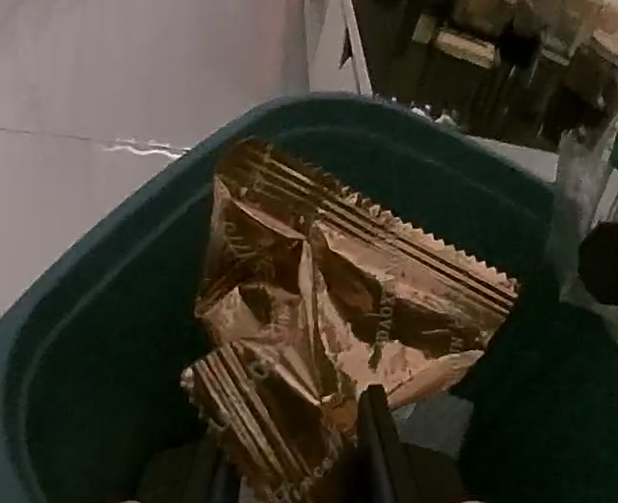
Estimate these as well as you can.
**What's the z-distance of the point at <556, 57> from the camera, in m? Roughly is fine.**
~0.86 m

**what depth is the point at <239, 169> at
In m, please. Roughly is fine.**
~0.13 m

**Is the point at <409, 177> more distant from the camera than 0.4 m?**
no

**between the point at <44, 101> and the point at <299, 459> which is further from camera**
the point at <44, 101>

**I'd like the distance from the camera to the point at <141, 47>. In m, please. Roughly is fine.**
~1.41 m

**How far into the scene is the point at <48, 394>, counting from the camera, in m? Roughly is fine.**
~0.13 m

